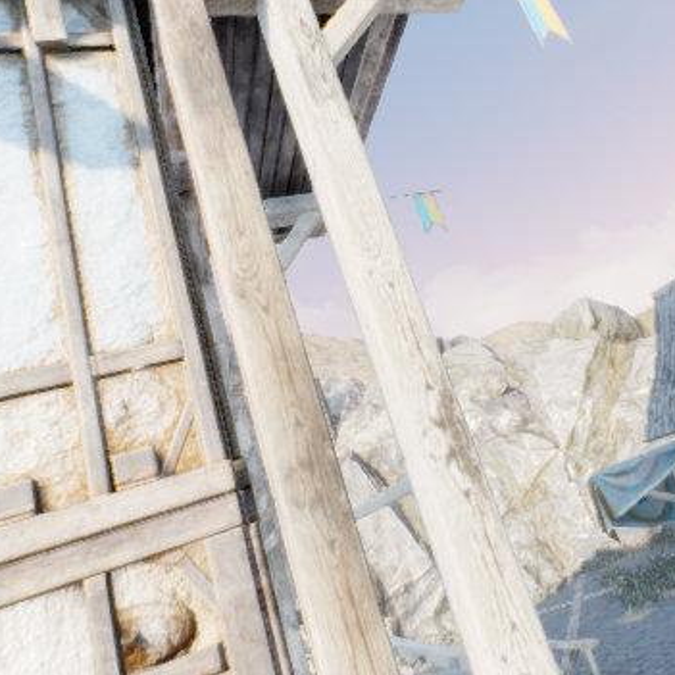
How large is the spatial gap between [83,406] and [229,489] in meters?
0.67

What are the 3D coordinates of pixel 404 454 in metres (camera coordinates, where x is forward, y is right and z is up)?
(2.87, 0.33, -0.52)

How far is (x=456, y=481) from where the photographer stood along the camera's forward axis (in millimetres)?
2650

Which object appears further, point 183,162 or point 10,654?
point 183,162

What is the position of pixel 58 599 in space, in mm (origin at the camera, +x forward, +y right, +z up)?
(2472, -968, -913)

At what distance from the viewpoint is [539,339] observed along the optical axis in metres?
40.7

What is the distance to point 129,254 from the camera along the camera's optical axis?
117 inches

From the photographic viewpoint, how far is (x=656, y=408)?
11891 mm

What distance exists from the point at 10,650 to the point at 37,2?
2.91m

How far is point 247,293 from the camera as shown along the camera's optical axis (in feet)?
9.16

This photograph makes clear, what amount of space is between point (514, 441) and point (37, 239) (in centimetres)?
3448

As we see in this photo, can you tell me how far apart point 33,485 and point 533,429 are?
34.7 meters

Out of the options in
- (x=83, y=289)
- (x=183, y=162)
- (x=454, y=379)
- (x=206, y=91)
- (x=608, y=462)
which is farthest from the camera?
(x=454, y=379)

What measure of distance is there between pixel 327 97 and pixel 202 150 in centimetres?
77

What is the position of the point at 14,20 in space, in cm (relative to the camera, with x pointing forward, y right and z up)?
(332, -166, 168)

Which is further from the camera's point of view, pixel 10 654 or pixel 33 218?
pixel 33 218

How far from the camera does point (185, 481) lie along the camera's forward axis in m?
2.62

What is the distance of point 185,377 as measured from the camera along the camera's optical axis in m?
2.82

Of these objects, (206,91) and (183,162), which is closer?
(206,91)

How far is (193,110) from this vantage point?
3.08 m

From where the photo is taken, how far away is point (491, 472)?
115ft

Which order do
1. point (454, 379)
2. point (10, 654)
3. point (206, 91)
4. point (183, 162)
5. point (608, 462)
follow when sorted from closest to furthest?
1. point (10, 654)
2. point (206, 91)
3. point (183, 162)
4. point (608, 462)
5. point (454, 379)

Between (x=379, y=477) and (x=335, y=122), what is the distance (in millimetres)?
38520
